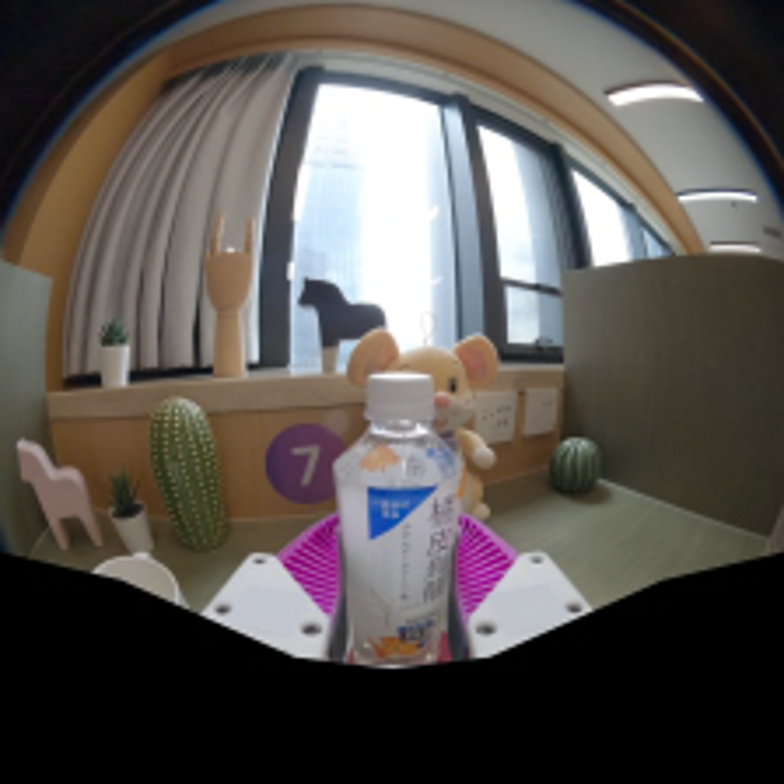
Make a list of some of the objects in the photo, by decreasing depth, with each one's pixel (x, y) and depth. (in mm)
- black horse figurine: [337, 320], 466 mm
- wooden hand model: [229, 274], 413 mm
- plush mouse toy: [456, 372], 368 mm
- tall green cactus: [187, 474], 268 mm

